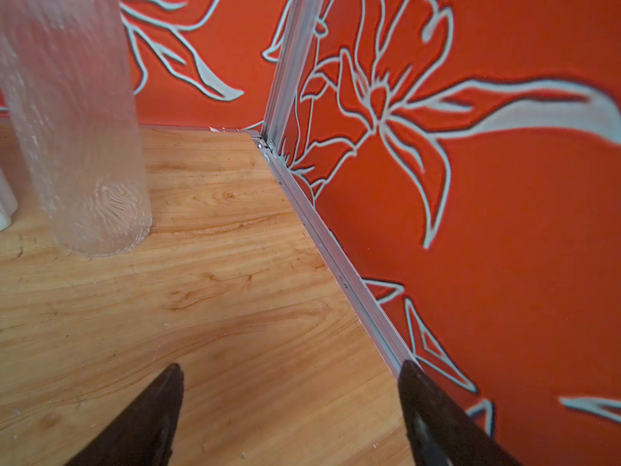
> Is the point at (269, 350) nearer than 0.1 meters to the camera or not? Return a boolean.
false
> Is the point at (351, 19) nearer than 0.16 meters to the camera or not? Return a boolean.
false
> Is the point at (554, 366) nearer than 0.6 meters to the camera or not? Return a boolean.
true
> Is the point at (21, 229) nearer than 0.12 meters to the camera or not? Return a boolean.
false
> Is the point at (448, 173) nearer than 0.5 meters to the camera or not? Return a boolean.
true
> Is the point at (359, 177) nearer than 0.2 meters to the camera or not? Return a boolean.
false
